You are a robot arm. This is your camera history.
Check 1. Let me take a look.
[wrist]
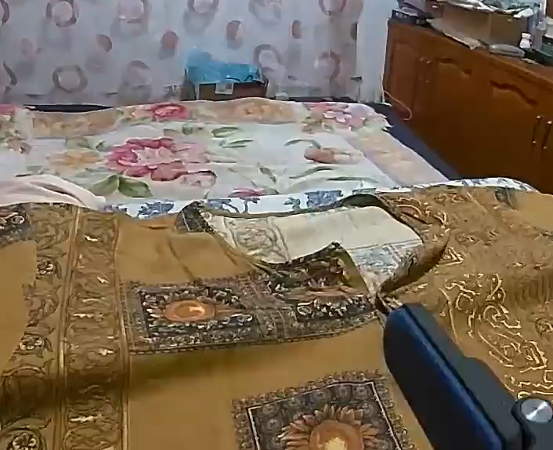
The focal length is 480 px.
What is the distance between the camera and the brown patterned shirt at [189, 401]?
0.9 feet, roughly.
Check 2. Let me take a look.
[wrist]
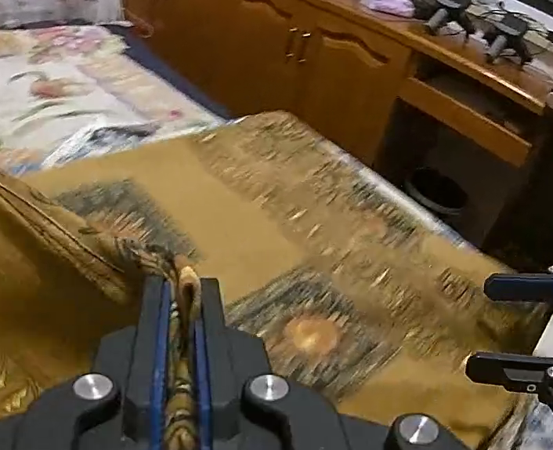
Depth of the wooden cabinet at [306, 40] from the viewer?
4.8 feet or so.
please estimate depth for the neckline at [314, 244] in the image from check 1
About 1.4 feet.
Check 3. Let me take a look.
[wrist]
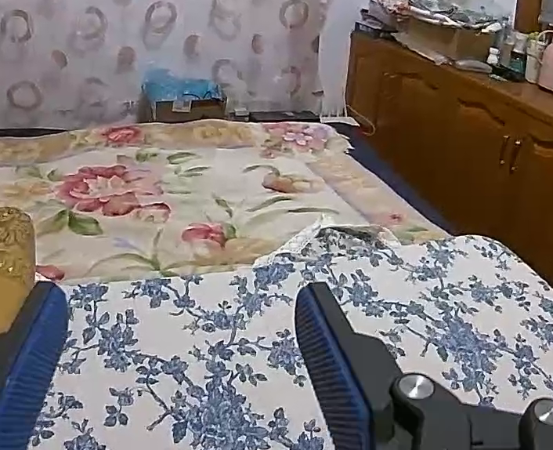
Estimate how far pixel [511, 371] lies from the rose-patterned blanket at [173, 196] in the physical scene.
~3.0 feet
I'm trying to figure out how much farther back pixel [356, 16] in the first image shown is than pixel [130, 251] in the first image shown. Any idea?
Roughly 6.0 feet.
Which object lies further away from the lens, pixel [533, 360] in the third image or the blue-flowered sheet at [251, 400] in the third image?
It would be pixel [533, 360] in the third image.
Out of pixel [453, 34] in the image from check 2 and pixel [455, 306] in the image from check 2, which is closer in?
Pixel [455, 306] in the image from check 2 sits closer.
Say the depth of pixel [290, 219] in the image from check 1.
The depth is 1.5 feet.
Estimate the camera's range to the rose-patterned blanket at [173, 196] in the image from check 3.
Depth: 3.7 feet.
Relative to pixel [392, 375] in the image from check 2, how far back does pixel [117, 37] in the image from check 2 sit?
It's 3.6 feet farther away.
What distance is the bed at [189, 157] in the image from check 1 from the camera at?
About 4.1 feet from the camera.
